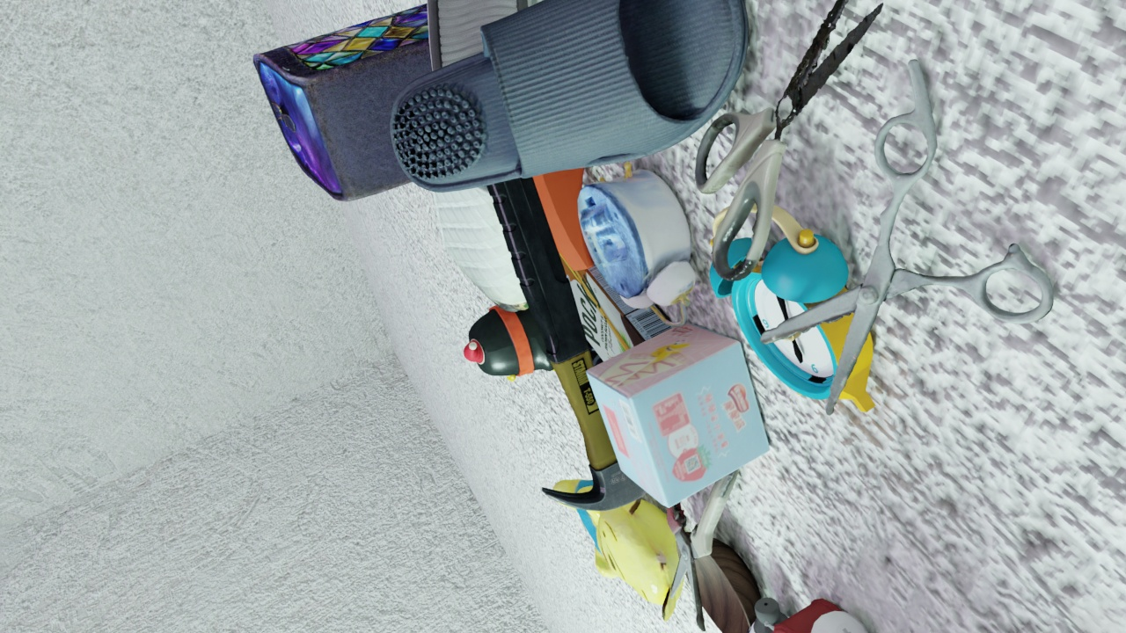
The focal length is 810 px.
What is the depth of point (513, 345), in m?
0.93
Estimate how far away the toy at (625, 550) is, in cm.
92.2
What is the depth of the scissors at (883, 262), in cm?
36.4
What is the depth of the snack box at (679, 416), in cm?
60.0
